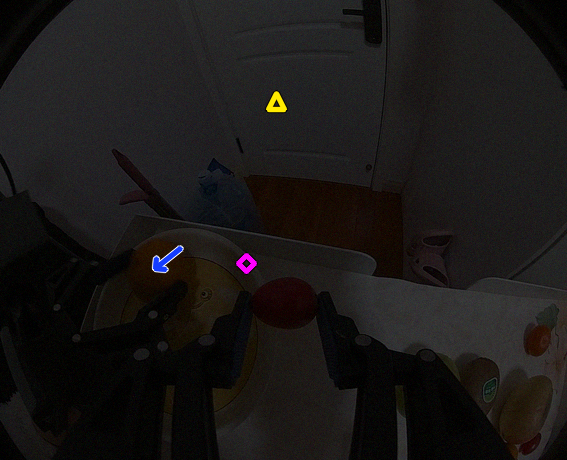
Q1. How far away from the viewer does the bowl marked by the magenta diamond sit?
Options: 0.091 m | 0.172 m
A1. 0.172 m

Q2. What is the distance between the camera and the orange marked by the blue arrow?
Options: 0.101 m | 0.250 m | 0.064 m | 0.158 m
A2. 0.158 m

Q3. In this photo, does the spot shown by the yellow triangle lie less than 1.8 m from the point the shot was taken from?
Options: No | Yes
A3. Yes

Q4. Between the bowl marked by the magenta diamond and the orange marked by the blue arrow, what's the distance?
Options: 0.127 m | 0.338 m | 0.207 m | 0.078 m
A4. 0.078 m

